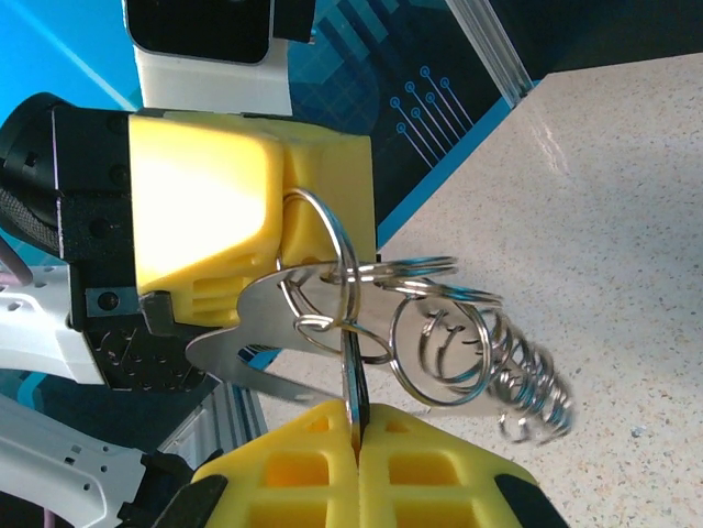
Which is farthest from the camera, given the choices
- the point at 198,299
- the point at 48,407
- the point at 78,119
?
the point at 48,407

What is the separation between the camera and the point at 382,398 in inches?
18.66

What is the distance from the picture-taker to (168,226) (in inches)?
2.98

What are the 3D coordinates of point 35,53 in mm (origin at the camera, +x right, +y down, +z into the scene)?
(-401, -272, 539)

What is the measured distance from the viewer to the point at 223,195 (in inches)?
2.73

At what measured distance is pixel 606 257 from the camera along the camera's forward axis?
0.40 meters

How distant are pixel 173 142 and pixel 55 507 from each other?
0.42m

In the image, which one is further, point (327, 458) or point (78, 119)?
point (78, 119)

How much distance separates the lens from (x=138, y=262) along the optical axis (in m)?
0.08

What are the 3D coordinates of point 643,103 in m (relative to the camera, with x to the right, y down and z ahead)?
(0.347, -0.196, 0.509)

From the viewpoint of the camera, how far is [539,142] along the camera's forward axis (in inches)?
23.58

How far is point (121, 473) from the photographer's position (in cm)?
38.9

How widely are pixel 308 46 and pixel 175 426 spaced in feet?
2.20

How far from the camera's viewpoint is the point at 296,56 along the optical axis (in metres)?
0.65

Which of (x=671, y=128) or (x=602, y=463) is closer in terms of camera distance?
(x=602, y=463)

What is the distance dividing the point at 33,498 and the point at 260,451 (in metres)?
0.40

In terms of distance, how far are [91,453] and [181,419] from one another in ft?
1.29

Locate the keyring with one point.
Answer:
(236,350)
